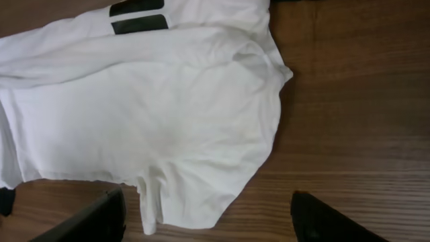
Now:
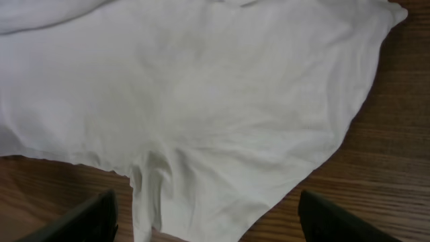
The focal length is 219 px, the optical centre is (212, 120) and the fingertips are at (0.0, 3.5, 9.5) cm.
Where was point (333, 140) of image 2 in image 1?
[267, 148]
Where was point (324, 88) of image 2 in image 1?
[256, 116]
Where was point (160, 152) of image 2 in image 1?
[157, 165]
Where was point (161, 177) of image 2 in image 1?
[159, 183]
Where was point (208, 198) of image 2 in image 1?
[194, 194]
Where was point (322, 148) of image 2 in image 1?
[261, 154]
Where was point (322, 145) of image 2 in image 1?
[261, 152]
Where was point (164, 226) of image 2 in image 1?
[164, 218]
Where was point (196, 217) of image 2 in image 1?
[187, 209]
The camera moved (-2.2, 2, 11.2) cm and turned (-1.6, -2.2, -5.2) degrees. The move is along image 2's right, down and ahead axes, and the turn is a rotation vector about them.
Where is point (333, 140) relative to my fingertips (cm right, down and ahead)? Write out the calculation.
Match in image 1: (267, 148)
Lens distortion: small
Without the rotation = (267, 148) rotated by (1.6, 2.2, 5.2) degrees = (273, 147)
Shift in x = 273 - 333 = -60 px
Pixels from centre = 273 - 212 = 61 px
Depth = (focal length * move right - pixels from centre * move ahead) / shift = (219 * (-2.2) - 61 * 11.2) / (-60) = (-481.8 - 683.2) / (-60) = -1165 / (-60) = 19.4 cm
Right of the camera = (x - centre x) * depth / focal length = (333 - 212) * 19.4 / 219 = 10.7 cm
Down from the camera = (y - centre y) * depth / focal length = (140 - 120) * 19.4 / 219 = 1.8 cm
Offset = (right, down, depth) - fingertips = (10.7, 1.8, 19.4) - (0.0, 3.5, 9.5) = (10.7, -1.7, 9.9) cm
Would closing now pinch that exact spot? no
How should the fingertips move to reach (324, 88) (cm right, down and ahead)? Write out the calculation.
Match in image 1: (256, 116)
Lens distortion: small
Without the rotation = (256, 116) rotated by (1.6, 2.2, 5.2) degrees = (265, 114)
Shift in x = 265 - 324 = -59 px
Pixels from centre = 265 - 212 = 53 px
Depth = (focal length * move right - pixels from centre * move ahead) / shift = (219 * (-2.2) - 53 * 11.2) / (-59) = (-481.8 - 593.6) / (-59) = -1075.4 / (-59) = 18.2 cm
Right of the camera = (x - centre x) * depth / focal length = (324 - 212) * 18.2 / 219 = 9.3 cm
Down from the camera = (y - centre y) * depth / focal length = (88 - 120) * 18.2 / 219 = -2.7 cm
Offset = (right, down, depth) - fingertips = (9.3, -2.7, 18.2) - (0.0, 3.5, 9.5) = (9.3, -6.2, 8.7) cm
Would closing now pinch that exact spot? no
